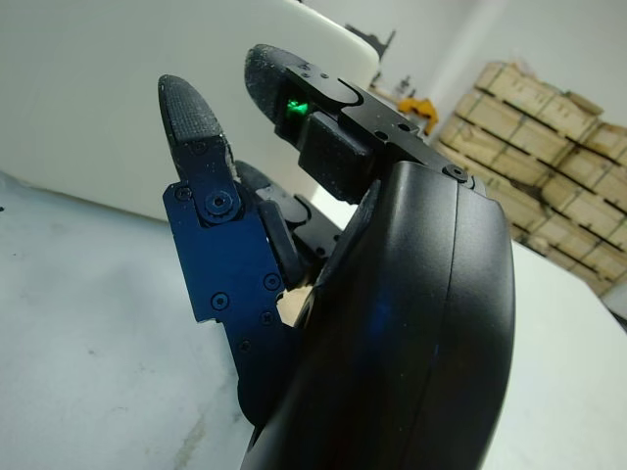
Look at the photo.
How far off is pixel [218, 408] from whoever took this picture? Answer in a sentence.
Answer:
Along the camera's viewing axis, pixel [218, 408] is 0.154 m out.
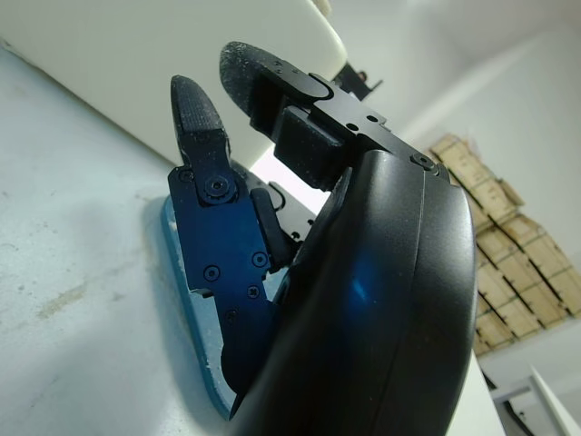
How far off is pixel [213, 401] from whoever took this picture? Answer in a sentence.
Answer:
Along the camera's viewing axis, pixel [213, 401] is 0.151 m out.
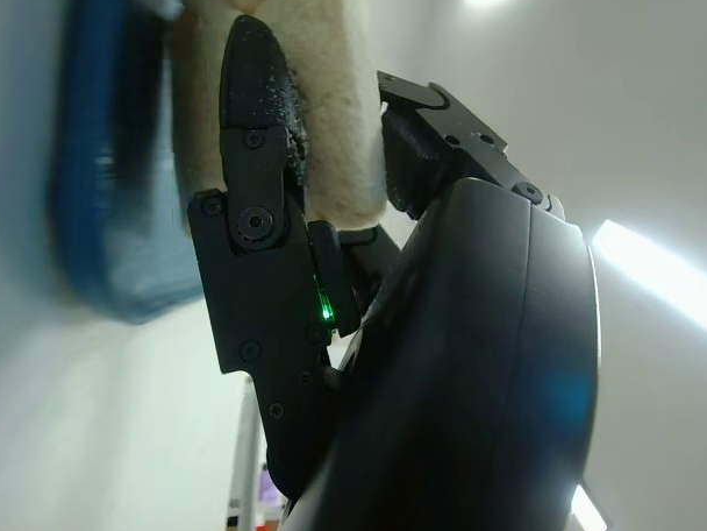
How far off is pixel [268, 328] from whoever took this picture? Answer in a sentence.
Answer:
Along the camera's viewing axis, pixel [268, 328] is 0.073 m out.
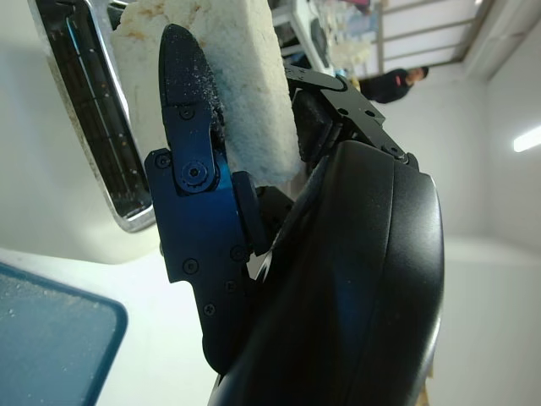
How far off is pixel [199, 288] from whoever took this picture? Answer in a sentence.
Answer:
Along the camera's viewing axis, pixel [199, 288] is 0.067 m out.
